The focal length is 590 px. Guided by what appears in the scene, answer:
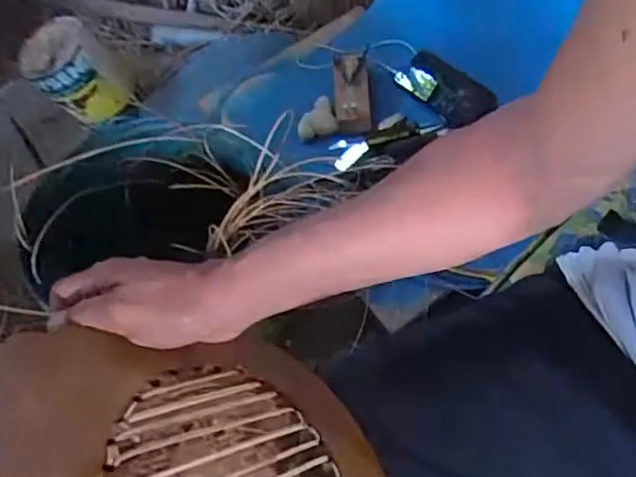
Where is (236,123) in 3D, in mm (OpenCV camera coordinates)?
(-127, -187, 997)

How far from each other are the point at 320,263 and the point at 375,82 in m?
0.638

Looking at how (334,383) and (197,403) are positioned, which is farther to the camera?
(334,383)

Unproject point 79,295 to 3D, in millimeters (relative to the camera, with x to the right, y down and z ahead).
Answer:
(-157, 38, 433)

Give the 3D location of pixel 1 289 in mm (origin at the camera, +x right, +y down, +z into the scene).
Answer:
(-560, 91, 1184)

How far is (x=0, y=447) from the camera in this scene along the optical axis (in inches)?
13.16

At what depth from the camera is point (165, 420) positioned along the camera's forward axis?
38.0cm

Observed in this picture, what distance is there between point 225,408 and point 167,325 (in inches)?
2.61

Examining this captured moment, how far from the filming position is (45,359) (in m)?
0.382

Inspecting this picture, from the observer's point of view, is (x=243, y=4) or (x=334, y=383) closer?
(x=334, y=383)

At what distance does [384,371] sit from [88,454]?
0.211 m

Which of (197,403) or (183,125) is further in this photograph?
(183,125)

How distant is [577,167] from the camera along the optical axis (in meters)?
0.322

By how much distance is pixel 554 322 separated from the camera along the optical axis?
0.435 m

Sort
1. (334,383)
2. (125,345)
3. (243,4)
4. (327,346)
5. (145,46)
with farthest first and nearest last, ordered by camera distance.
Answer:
1. (145,46)
2. (243,4)
3. (327,346)
4. (334,383)
5. (125,345)

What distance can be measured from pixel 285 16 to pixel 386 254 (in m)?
1.149

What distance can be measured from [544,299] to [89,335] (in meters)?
0.327

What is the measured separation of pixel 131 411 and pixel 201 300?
0.076 meters

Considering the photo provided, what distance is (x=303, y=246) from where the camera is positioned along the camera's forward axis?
0.400 m

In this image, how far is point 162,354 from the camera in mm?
417

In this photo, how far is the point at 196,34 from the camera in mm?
1575

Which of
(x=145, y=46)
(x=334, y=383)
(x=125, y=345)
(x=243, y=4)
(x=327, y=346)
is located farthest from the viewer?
(x=145, y=46)

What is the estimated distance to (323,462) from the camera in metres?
0.398
